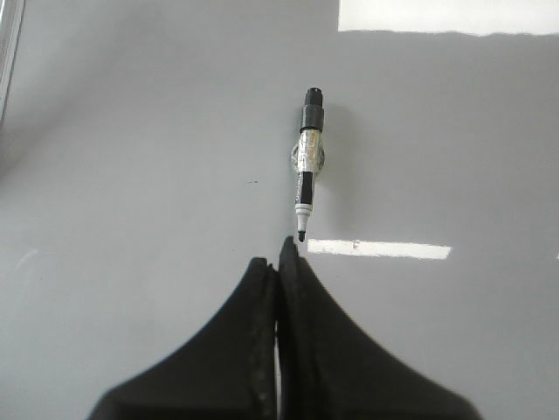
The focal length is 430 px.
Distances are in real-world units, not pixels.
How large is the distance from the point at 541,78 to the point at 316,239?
26.2 centimetres

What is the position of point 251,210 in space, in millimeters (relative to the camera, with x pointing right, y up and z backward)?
(-26, -18, -380)

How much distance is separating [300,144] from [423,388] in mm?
317

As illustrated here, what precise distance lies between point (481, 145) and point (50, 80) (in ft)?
1.331

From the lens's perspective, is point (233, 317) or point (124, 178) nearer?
point (233, 317)

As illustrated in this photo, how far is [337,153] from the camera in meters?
0.392

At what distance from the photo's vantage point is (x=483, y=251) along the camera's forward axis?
0.370 m

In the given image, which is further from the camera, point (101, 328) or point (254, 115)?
point (254, 115)

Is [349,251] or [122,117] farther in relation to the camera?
[122,117]

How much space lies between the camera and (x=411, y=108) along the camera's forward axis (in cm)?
40.0

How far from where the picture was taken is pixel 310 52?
0.414 m

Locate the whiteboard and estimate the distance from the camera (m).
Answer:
(131, 175), 0.388 m

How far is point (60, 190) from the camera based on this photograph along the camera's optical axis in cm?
38.5

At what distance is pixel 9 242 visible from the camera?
1.232 ft

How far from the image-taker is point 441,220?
376 mm

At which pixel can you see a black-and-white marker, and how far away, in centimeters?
[307,158], 36.4 centimeters

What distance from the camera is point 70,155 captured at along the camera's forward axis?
0.392m

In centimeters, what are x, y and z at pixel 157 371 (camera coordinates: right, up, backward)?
(-1.8, -2.7, -6.5)

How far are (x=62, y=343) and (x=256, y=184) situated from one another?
208 millimetres
